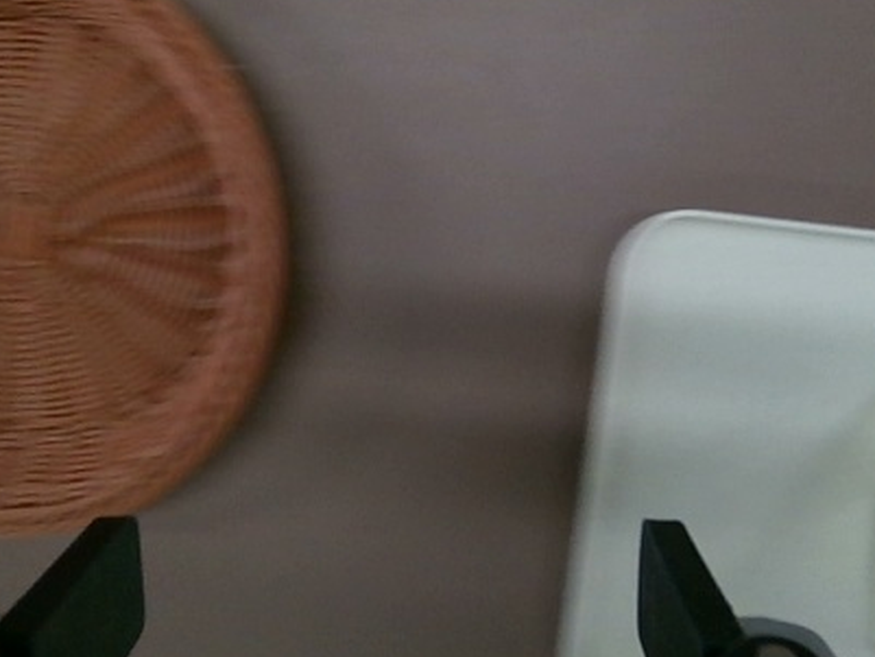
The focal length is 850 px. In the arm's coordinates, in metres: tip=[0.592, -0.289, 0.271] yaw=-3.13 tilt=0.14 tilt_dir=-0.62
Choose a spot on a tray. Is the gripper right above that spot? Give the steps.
Tray: pixel (716, 378)
Going straight down, the gripper lands at: (491, 314)
Error right in the picture ≈ 0.113 m
Error up in the picture ≈ -0.032 m
Picture right, in the arm's axes = (cos(yaw), sin(yaw)) = (cos(-3.13), sin(-3.13)) = (-1.000, -0.012)
Picture up, in the arm's axes = (-sin(yaw), cos(yaw)) = (0.012, -1.000)
Move = error right × picture right + error up × picture up = 0.113 × (-1.000, -0.012) + (-0.032) × (0.012, -1.000) = (-0.113, 0.031) m
Target = tip + move = (0.592, -0.289) + (-0.113, 0.031) = (0.479, -0.258) m
Distance to move = √((-0.113)² + 0.031²) = 0.117 m
Lined up (within 0.02 m)? 0.117 ≥ 0.02, so no
